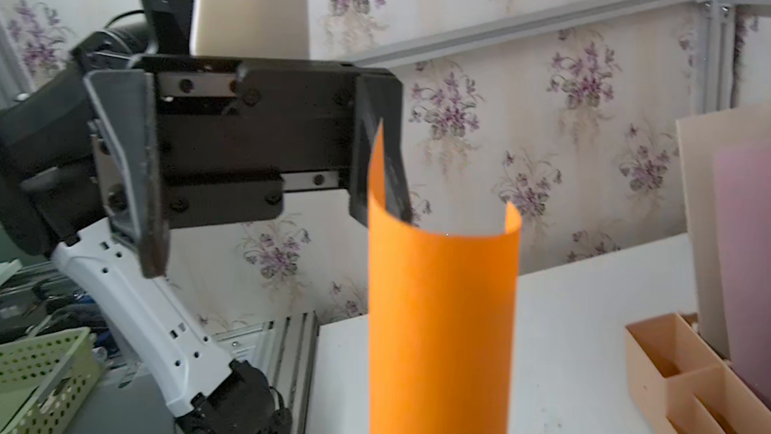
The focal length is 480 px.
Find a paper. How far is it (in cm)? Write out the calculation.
Location: (441, 320)
Endpoints: (370, 379), (510, 379)
Apparent size = 510 - 370 = 140 px
Actual size: about 2.0 cm
Distance = focal length * actual size / apparent size = 480 * 2.0 / 140 = 6.9 cm
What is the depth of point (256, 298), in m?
0.850
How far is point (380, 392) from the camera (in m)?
0.070
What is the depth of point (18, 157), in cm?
40.4
